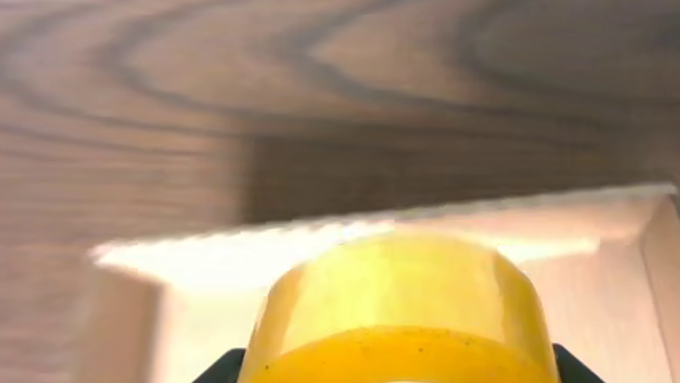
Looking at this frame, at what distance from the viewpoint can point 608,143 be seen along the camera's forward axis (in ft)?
0.804

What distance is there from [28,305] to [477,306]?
12.70 inches

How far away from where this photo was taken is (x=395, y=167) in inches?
10.66

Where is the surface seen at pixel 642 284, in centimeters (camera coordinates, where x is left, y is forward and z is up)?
(-14.4, 23.4, -4.4)

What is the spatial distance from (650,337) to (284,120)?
214 millimetres

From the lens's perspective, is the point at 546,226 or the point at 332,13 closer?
the point at 546,226

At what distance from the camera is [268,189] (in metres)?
0.287

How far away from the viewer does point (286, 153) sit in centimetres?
28.7

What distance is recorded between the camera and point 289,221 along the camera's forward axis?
282 mm

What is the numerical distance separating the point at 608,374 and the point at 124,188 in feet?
0.902

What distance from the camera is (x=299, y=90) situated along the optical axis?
289 millimetres

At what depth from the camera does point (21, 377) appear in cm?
31.1

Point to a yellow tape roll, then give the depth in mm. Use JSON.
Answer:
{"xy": [395, 313], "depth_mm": 64}

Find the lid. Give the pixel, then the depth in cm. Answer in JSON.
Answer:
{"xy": [611, 273], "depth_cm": 23.8}

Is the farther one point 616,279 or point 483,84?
point 483,84

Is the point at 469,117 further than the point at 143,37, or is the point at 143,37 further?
the point at 143,37

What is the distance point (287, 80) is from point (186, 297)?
13.1 centimetres

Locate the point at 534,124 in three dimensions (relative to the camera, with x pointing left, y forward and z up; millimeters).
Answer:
(-99, 255, 34)

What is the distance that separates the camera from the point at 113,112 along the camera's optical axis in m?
0.318
